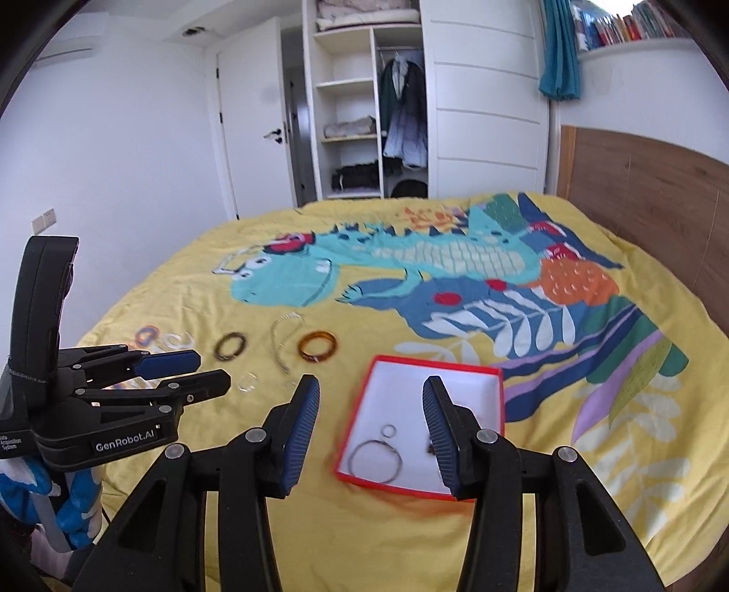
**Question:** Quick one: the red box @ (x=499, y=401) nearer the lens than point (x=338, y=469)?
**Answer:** No

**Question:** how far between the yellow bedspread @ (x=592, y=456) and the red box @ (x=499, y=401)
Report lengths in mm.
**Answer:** Looks like 179 mm.

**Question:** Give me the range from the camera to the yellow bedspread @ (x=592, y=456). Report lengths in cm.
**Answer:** Maybe 26 cm.

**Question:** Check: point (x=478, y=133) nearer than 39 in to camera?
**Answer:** No

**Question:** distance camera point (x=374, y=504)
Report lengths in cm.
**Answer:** Close to 28 cm.

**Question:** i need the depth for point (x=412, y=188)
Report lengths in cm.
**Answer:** I'd say 182 cm.

